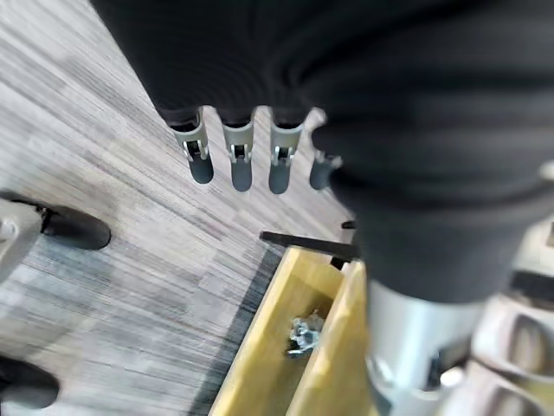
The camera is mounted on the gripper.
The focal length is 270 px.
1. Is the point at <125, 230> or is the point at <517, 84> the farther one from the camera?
point at <125, 230>
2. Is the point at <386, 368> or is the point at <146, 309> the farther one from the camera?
point at <146, 309>
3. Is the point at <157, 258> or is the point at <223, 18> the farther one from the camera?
point at <157, 258>
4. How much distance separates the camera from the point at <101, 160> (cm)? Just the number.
51.7
